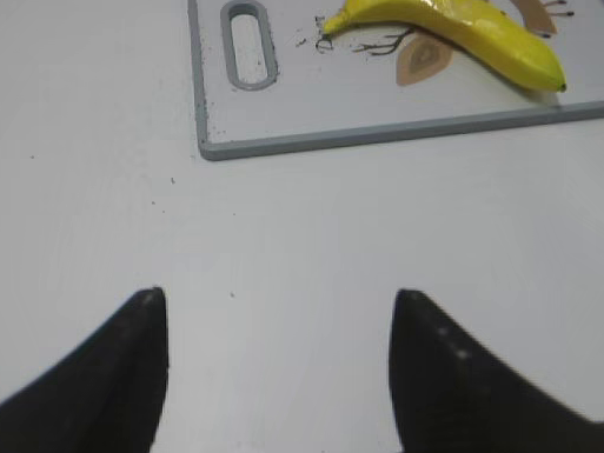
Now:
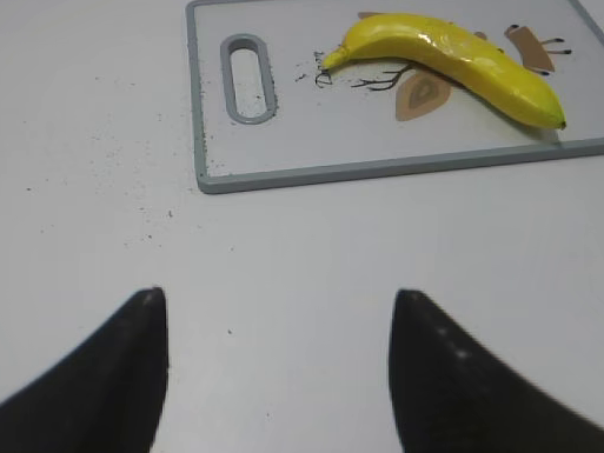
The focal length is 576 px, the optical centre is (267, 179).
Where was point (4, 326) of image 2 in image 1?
[13, 290]
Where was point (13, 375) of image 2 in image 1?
[24, 337]
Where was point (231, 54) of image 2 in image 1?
[231, 20]
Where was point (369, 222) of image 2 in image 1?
[369, 187]
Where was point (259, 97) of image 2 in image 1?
[260, 62]
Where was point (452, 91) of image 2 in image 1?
[453, 55]
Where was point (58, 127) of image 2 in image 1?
[60, 95]
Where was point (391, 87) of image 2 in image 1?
[392, 51]
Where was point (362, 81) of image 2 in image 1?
[362, 46]
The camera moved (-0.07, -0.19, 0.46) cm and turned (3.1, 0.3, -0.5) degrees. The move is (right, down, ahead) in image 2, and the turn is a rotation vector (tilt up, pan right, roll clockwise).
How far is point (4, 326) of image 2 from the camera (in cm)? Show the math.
In image 1: (13, 290)
Lens distortion: small
Corrected for the turn = (13, 290) rotated by (-3.1, -0.3, 0.5) degrees = (5, 321)
Parallax in y = 321 - 326 = -5 px, too small to triangulate
Depth by eye ≈ 36.1 cm
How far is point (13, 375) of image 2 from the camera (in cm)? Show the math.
In image 1: (24, 337)
Lens distortion: small
Corrected for the turn = (24, 337) rotated by (-3.1, -0.3, 0.5) degrees = (15, 369)
Parallax in y = 369 - 375 = -6 px, too small to triangulate
Depth by eye ≈ 34.2 cm
